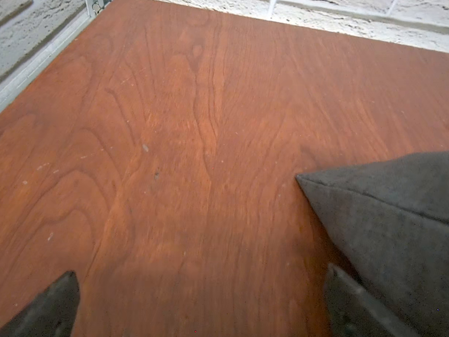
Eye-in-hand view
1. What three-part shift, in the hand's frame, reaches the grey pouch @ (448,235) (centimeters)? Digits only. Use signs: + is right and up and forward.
+8.8, +1.9, +0.2
